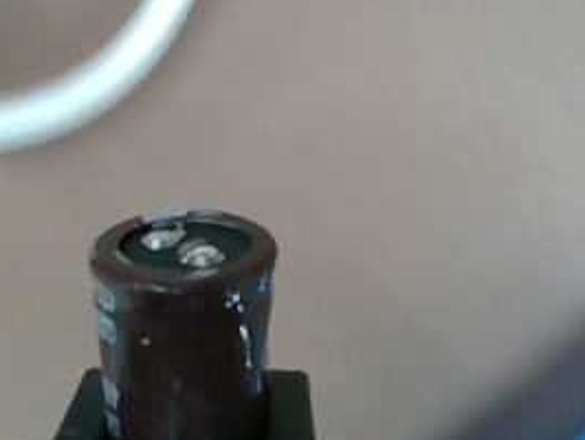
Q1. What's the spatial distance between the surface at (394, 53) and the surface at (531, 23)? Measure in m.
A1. around 0.045 metres

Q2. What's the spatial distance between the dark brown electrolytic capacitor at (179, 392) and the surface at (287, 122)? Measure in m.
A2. around 0.166 metres

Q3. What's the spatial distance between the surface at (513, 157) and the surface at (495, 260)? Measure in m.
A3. around 0.037 metres

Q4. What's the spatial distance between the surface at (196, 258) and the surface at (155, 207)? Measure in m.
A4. around 0.163 metres

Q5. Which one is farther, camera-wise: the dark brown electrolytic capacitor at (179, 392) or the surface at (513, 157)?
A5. the surface at (513, 157)

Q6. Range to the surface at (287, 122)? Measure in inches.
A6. around 11.2 inches

